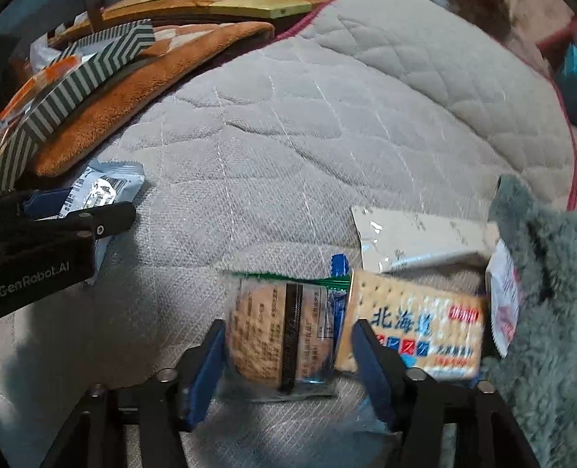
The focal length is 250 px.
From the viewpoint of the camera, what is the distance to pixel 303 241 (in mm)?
152

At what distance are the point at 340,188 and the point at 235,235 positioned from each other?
79mm

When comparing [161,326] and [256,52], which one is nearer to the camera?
[161,326]

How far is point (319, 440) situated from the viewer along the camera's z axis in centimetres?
10.9

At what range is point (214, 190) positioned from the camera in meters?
0.160

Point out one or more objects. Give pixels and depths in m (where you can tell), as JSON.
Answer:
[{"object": "long white packet", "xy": [415, 237], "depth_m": 0.152}, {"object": "teal fleece garment", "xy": [555, 298]}, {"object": "small white-pink packet", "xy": [503, 302]}]

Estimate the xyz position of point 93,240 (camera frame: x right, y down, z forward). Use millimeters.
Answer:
(-83, 1, 84)

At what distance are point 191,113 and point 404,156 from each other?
192mm

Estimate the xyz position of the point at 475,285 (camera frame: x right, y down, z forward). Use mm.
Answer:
(162, 40, 170)

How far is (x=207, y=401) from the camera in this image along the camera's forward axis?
2.82 inches

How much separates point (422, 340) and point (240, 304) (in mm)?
106

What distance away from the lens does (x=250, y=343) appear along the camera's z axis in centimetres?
11.1

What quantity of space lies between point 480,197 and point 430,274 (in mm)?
139

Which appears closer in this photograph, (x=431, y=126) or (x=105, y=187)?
(x=105, y=187)

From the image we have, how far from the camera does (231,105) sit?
199 millimetres

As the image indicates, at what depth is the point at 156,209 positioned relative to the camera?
0.151 m

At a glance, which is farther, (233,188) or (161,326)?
(233,188)

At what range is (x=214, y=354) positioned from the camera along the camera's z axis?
9.0 centimetres
